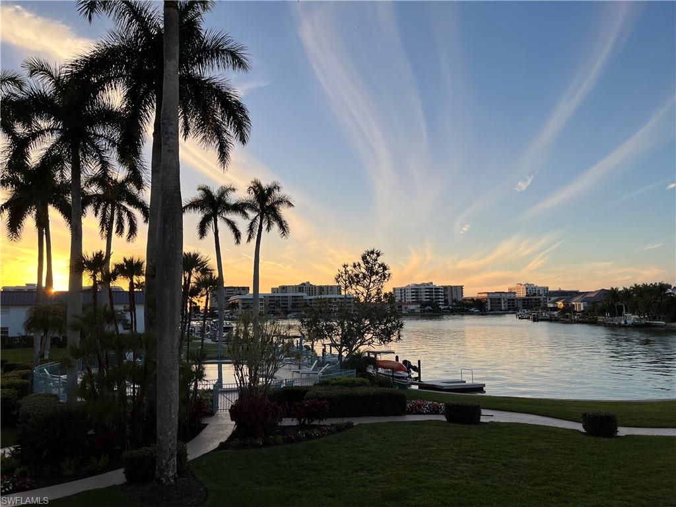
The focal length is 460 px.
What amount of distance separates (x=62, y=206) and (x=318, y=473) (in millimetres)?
24733

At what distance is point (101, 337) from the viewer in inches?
456

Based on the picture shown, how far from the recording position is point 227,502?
26.0ft

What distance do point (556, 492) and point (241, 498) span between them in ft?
18.4

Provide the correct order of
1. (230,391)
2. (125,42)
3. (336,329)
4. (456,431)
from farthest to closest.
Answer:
1. (336,329)
2. (230,391)
3. (125,42)
4. (456,431)

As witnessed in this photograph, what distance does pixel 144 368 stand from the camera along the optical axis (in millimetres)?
11828

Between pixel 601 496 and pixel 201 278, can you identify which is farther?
pixel 201 278

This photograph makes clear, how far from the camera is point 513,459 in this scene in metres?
10.2

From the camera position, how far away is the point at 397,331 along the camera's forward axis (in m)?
28.3

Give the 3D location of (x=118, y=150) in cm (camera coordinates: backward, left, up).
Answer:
(-1742, 826, 389)

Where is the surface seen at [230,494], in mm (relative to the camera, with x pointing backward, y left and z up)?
(-8305, 1936, -4327)

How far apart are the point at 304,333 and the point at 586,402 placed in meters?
17.0

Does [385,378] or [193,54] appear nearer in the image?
[193,54]

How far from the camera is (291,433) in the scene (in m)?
13.1

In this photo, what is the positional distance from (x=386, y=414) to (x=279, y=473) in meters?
7.21

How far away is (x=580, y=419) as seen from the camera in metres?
15.2

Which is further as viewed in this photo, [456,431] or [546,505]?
[456,431]

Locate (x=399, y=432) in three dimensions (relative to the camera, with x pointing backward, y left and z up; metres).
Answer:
(-12.77, -1.68, -4.94)

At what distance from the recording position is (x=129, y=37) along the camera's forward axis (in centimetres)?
1525

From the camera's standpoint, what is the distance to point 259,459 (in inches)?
414

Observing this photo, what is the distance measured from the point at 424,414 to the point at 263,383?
5802 millimetres

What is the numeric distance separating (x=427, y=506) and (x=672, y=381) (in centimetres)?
3540

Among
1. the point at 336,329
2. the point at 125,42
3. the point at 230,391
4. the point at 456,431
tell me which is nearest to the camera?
the point at 456,431
